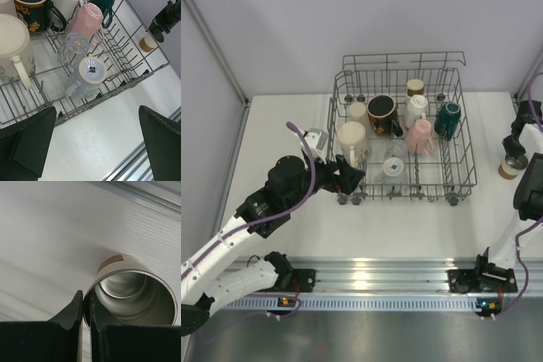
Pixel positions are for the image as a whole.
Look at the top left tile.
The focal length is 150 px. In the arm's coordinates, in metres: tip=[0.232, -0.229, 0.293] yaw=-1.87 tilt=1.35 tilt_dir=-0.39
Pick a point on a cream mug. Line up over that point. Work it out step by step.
Cream mug: at (3, 41)
Spot straight below the gripper: (55, 142)
Error right in the picture ≈ -0.140 m
Error up in the picture ≈ 0.156 m
Picture right, in the arm's axes = (cos(yaw), sin(yaw)) = (cos(-1.87), sin(-1.87)) = (-0.295, -0.956)
Picture up, in the arm's axes = (-sin(yaw), cos(yaw)) = (0.956, -0.295)
Move = error right × picture right + error up × picture up = -0.140 × (-0.295, -0.956) + 0.156 × (0.956, -0.295) = (0.190, 0.088) m
New position = tip + move = (0.232, -0.229) + (0.190, 0.088) = (0.422, -0.141) m
Length of the move = √(0.190² + 0.088²) = 0.209 m
Lined up before moving (within 0.02 m)? 0.209 ≥ 0.02, so no
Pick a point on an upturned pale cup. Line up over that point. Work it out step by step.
Upturned pale cup: at (88, 75)
Spot straight below the gripper: (55, 142)
Error right in the picture ≈ 0.035 m
Error up in the picture ≈ 0.127 m
Picture right, in the arm's axes = (cos(yaw), sin(yaw)) = (cos(-1.87), sin(-1.87)) = (-0.295, -0.956)
Picture up, in the arm's axes = (-sin(yaw), cos(yaw)) = (0.956, -0.295)
Move = error right × picture right + error up × picture up = 0.035 × (-0.295, -0.956) + 0.127 × (0.956, -0.295) = (0.111, -0.071) m
New position = tip + move = (0.232, -0.229) + (0.111, -0.071) = (0.343, -0.300) m
Length of the move = √(0.111² + (-0.071)²) = 0.132 m
Lined up before moving (within 0.02 m)? 0.132 ≥ 0.02, so no
